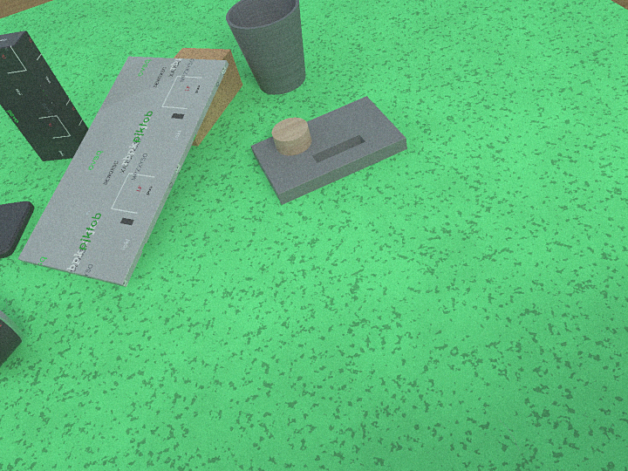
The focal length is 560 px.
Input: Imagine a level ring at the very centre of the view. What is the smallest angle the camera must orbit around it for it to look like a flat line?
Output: 47 degrees
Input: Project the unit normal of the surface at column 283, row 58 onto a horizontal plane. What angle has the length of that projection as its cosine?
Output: 8 degrees
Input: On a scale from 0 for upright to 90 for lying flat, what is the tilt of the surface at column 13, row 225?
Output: 89 degrees
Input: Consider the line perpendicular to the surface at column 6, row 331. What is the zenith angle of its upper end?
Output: 86 degrees
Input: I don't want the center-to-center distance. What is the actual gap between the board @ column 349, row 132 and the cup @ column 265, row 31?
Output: 0.07 m
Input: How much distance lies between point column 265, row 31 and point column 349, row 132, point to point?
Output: 0.13 m
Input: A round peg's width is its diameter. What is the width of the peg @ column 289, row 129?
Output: 0.03 m
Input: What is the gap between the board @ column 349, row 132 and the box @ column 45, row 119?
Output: 0.19 m
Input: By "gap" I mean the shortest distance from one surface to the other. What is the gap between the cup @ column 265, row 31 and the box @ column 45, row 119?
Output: 0.17 m
